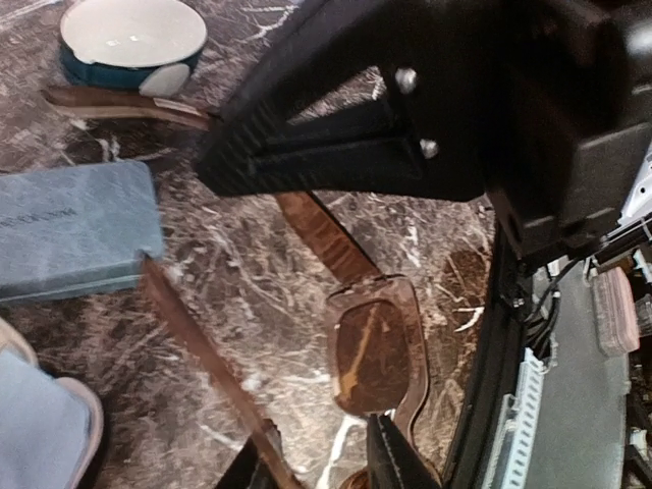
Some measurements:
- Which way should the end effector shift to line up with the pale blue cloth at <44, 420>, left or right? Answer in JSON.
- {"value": "left"}
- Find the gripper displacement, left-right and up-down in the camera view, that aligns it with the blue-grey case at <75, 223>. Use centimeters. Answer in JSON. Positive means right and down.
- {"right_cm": -12.6, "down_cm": -3.7}
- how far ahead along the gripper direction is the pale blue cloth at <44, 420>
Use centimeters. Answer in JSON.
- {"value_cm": 1.0}
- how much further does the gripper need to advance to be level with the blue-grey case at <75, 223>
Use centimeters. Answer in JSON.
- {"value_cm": 7.7}
